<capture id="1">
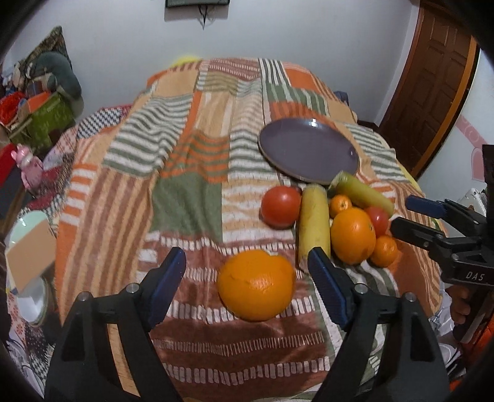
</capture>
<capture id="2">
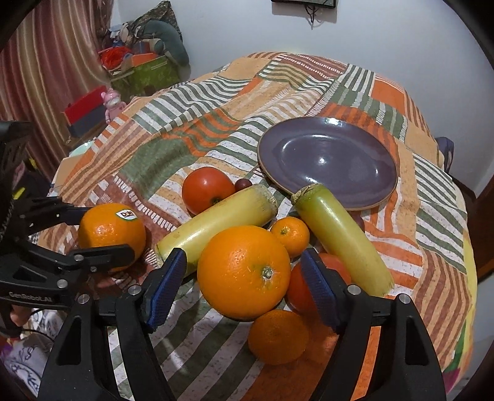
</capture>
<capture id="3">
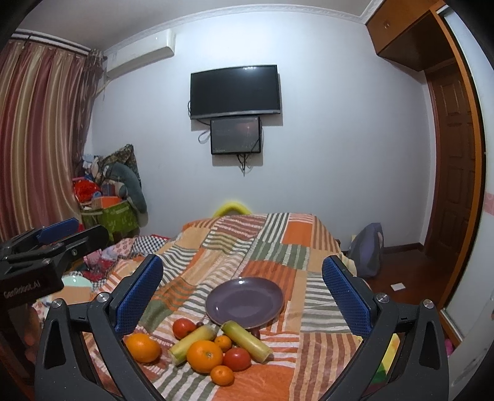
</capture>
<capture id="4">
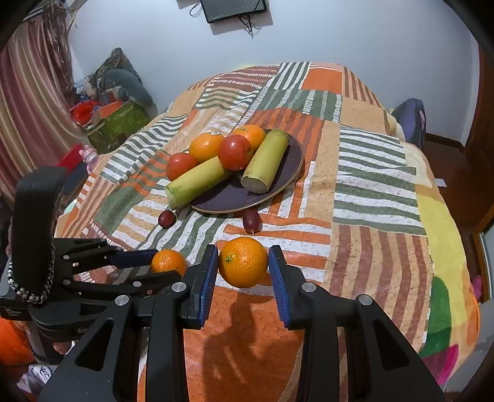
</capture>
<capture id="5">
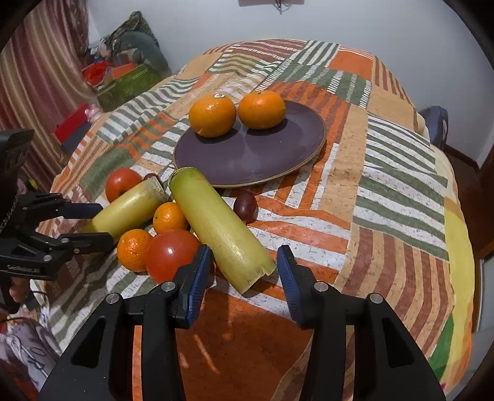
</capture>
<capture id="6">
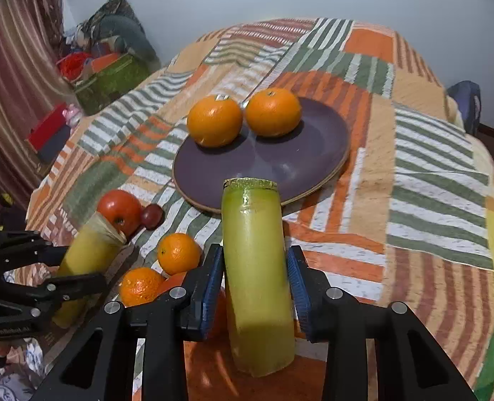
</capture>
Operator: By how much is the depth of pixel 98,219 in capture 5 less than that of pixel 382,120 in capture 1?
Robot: 1547 mm
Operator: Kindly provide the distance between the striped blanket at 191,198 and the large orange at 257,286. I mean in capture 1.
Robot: 132 mm
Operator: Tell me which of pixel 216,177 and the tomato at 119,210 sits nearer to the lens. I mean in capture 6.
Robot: the tomato at 119,210
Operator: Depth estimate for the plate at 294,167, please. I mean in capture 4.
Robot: 235 mm
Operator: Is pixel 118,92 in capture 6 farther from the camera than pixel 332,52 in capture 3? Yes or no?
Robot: no
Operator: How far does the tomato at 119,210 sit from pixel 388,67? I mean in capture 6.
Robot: 470 mm
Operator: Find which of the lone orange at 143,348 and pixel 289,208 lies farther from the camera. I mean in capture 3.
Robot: pixel 289,208
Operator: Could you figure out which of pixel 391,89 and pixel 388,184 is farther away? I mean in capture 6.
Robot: pixel 391,89
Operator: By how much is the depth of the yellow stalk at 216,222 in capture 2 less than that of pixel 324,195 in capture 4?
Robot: 75 mm
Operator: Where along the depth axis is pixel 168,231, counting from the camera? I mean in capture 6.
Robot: 188 mm
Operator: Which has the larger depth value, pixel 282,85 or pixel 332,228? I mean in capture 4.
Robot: pixel 282,85
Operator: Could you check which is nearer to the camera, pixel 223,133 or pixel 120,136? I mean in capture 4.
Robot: pixel 223,133
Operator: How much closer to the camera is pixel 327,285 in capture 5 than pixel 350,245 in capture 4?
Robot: 78 mm
